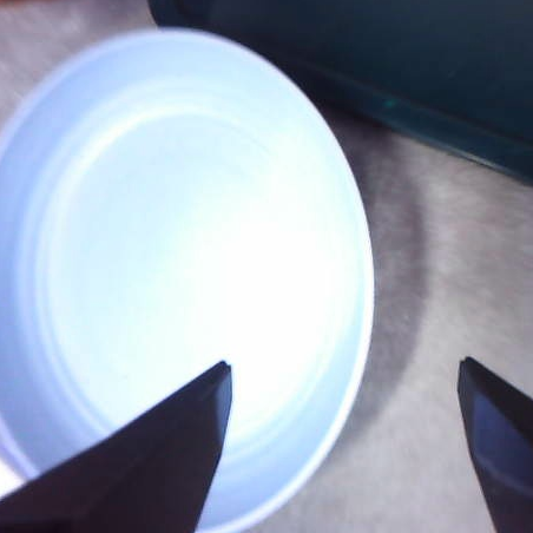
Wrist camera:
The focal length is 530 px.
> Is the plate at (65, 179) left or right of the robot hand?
left
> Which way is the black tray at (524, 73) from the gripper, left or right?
right
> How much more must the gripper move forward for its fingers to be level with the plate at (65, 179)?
about 141 mm
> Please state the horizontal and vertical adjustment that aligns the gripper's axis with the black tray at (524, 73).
60 mm to the right, 62 mm up
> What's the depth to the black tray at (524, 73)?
about 179 mm
